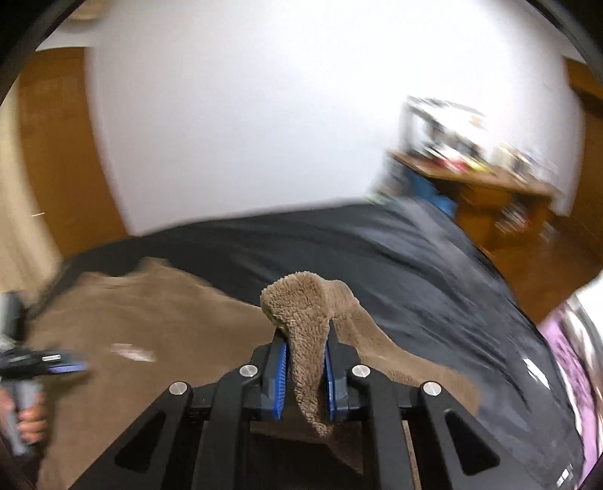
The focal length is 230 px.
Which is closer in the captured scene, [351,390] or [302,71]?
[351,390]

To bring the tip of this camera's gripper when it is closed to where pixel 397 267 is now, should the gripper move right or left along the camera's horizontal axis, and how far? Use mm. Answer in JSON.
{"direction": "right", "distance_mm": 145}

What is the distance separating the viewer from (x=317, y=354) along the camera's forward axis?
9.4 centimetres

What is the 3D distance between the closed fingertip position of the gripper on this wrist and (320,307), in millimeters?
26

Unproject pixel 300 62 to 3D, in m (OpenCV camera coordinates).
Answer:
(-0.025, -1.268, 1.066)

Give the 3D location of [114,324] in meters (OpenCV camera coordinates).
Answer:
(-0.315, 0.104, 0.277)

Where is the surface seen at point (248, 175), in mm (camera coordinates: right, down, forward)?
(-398, -614, 1537)

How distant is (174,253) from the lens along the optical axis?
0.446 meters

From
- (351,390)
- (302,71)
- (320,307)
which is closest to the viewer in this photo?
(351,390)

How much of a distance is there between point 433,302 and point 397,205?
307mm

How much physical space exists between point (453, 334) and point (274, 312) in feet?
0.812

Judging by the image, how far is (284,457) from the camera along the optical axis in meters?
0.155

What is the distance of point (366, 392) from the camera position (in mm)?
68

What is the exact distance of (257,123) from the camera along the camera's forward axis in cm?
131.0

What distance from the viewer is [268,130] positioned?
1352mm

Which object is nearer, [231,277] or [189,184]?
[231,277]

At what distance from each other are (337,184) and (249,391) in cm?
170.2

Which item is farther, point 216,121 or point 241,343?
point 216,121

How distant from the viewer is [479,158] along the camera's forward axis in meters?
1.393

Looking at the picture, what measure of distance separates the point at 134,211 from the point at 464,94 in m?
2.930

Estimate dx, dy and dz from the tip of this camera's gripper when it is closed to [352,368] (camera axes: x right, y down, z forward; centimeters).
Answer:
(1.7, 0.4, -5.0)

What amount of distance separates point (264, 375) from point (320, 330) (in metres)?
0.034

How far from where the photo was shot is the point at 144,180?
4.687 feet

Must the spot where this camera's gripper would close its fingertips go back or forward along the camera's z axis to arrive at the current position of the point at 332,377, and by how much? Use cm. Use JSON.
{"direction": "back", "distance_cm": 5.2}

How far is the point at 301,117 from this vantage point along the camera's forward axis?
1314 millimetres

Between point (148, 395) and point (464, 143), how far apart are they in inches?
87.48

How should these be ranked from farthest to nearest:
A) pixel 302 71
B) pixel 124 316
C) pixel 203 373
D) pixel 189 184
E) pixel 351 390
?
pixel 189 184 > pixel 302 71 > pixel 124 316 > pixel 203 373 > pixel 351 390
